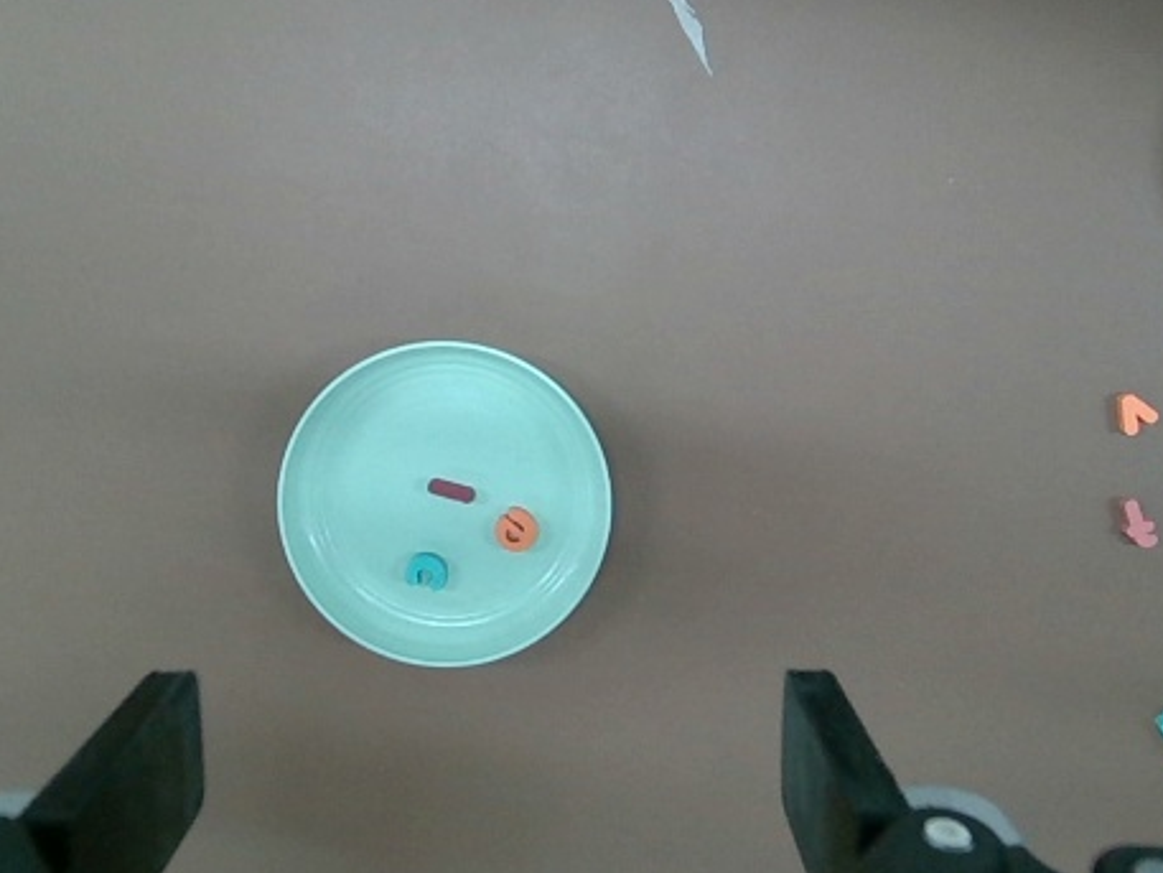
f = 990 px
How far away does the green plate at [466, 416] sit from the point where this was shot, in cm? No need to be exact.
60 cm
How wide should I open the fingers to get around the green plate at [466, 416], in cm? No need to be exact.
20 cm
